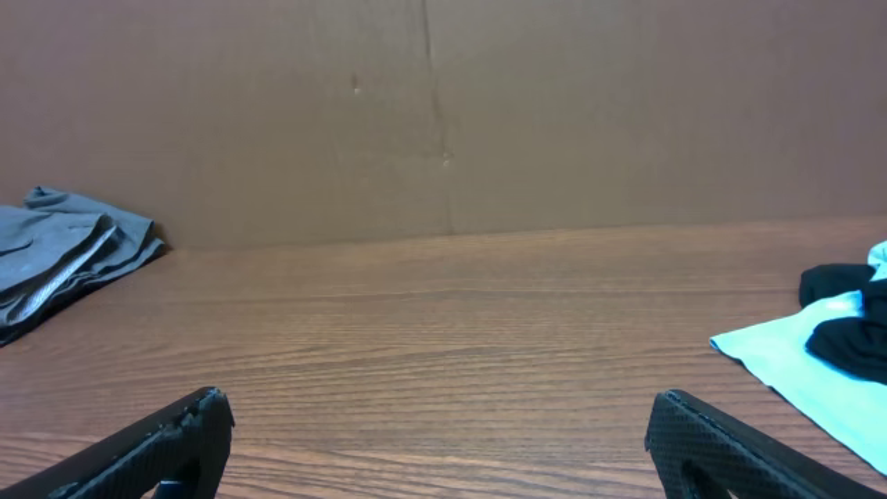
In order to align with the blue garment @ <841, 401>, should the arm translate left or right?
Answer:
From the hand's current position, the blue garment @ <841, 401> is to the right.
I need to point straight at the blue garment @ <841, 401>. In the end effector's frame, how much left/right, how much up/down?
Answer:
The alignment correction needed for the blue garment @ <841, 401> in the gripper's frame is 0.268 m right and 0.146 m down.
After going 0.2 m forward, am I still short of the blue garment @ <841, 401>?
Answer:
no
